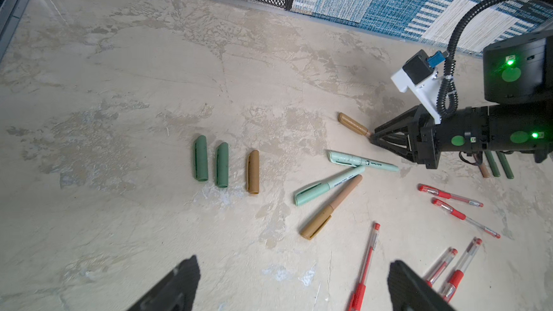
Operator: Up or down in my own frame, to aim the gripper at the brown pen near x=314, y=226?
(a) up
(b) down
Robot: b
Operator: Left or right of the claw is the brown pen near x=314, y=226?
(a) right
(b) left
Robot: a
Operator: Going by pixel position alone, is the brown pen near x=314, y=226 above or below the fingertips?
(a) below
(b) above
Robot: b
